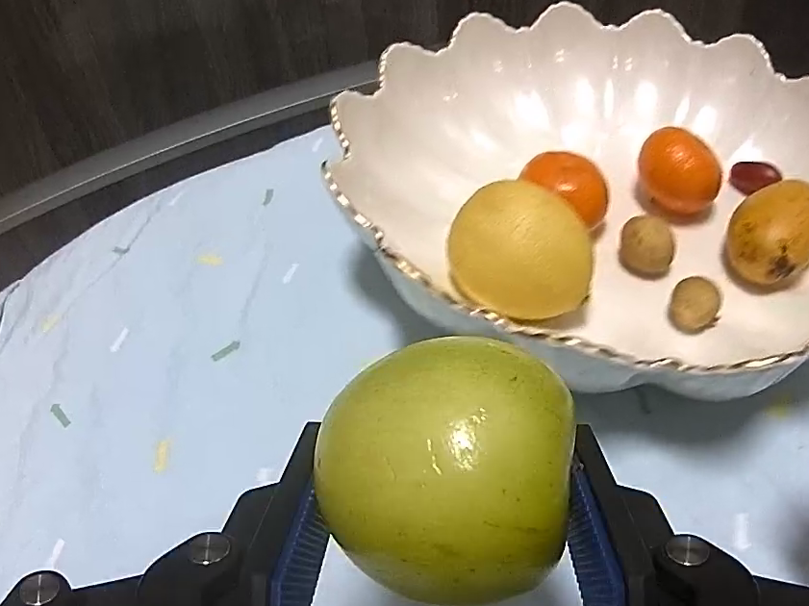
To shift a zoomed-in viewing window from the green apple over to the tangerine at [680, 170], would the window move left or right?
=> Right
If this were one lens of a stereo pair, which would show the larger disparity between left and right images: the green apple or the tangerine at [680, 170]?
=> The green apple
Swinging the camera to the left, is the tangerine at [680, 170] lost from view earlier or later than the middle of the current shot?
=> Earlier
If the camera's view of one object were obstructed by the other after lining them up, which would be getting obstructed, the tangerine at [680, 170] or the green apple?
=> The tangerine
